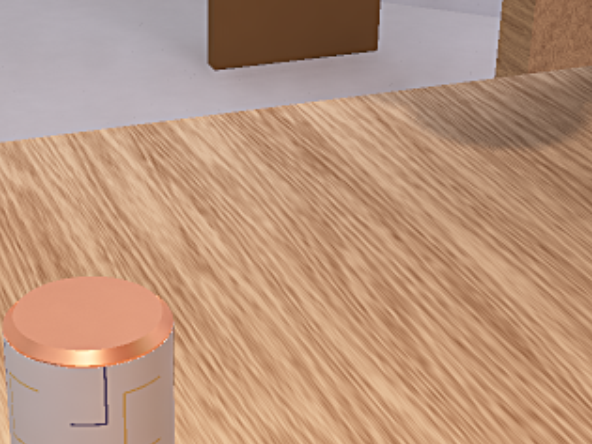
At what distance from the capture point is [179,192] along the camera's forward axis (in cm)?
93.4

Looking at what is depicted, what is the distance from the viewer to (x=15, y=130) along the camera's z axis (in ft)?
9.62

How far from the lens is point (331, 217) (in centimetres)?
90.7

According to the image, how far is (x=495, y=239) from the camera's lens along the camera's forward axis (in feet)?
2.90

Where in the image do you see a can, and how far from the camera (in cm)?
(93,439), 53.0 cm

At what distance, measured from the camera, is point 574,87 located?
1.13 metres
